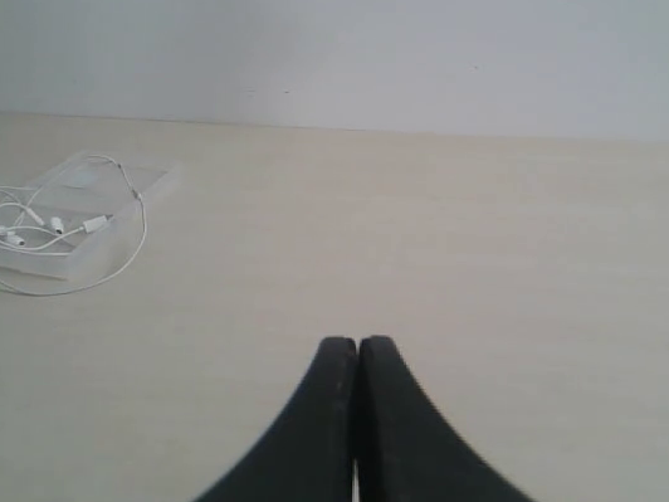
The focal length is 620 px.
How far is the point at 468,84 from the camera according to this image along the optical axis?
2.156 ft

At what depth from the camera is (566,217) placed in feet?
1.774

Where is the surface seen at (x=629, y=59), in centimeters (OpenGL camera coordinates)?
(30.2, 19.5, -61.9)

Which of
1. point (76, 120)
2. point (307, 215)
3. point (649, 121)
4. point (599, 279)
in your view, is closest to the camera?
point (599, 279)

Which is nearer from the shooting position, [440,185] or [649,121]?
[440,185]

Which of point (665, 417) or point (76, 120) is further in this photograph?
point (76, 120)

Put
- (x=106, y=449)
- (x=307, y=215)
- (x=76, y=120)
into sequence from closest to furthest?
(x=106, y=449), (x=307, y=215), (x=76, y=120)

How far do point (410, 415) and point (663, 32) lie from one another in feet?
2.119

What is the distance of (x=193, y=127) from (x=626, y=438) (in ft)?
1.779

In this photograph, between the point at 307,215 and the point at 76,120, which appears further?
the point at 76,120

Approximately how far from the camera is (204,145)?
0.669 metres

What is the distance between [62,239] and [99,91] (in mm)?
280

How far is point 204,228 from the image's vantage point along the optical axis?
0.530 meters

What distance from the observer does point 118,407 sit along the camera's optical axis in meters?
0.370

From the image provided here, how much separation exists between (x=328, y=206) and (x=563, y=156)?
10.51 inches

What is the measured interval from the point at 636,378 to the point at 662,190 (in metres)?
0.270

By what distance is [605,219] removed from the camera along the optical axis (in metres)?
0.536

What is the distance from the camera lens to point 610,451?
339 millimetres

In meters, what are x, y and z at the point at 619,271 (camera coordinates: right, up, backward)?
(0.218, -0.015, -0.473)

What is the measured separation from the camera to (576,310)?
0.435m

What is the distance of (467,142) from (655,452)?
406 millimetres

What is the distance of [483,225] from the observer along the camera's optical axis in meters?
0.530

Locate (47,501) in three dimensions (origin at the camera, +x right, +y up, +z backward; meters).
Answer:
(-0.141, -0.123, -0.322)
